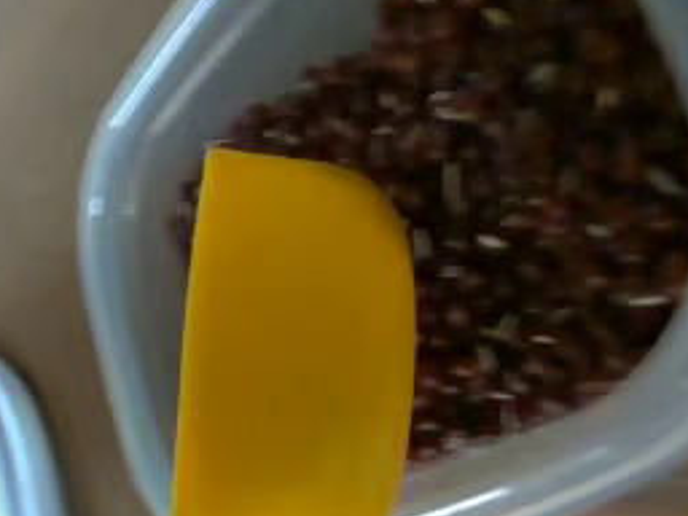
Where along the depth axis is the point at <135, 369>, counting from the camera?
Around 21.4 centimeters

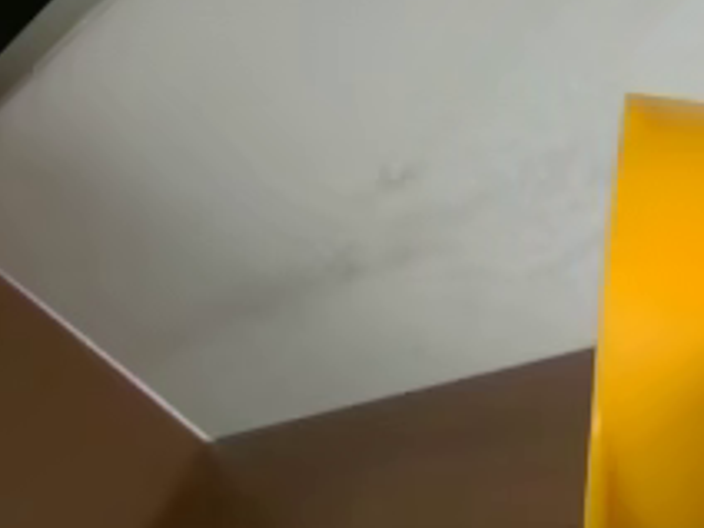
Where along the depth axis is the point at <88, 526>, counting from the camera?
Around 108.4 centimeters

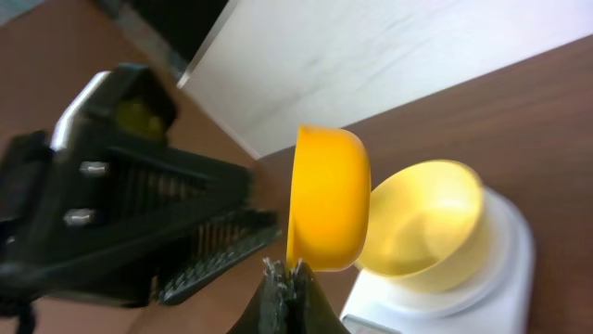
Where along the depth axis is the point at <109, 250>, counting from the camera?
Around 10.5 centimeters

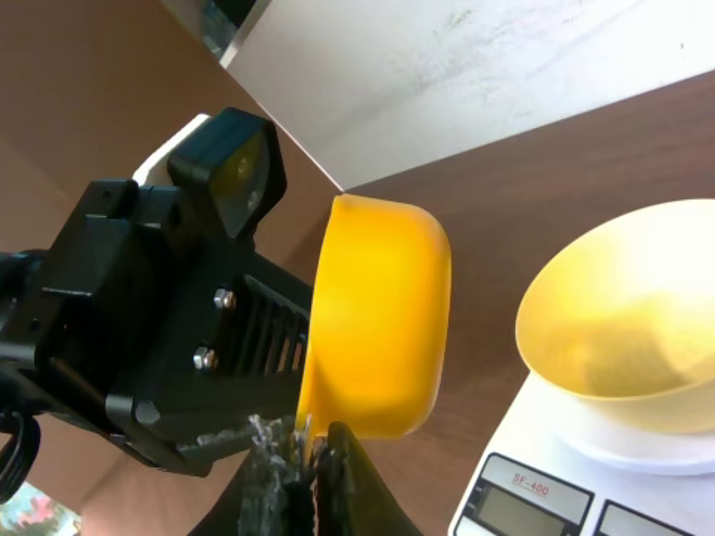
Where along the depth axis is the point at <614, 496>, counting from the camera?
Around 24.1 centimeters

